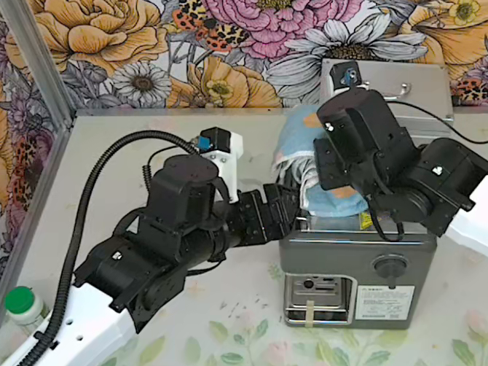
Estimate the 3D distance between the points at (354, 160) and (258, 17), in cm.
61.3
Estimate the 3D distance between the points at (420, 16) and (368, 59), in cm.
13.9
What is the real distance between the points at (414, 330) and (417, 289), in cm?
14.3
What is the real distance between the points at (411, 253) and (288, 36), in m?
0.569
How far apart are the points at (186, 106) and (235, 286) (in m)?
0.487
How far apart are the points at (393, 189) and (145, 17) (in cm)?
75.8
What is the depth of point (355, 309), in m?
0.844
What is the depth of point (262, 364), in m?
0.883
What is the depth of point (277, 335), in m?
0.915
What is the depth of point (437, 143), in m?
0.536
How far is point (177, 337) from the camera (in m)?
0.906
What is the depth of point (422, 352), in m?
0.900
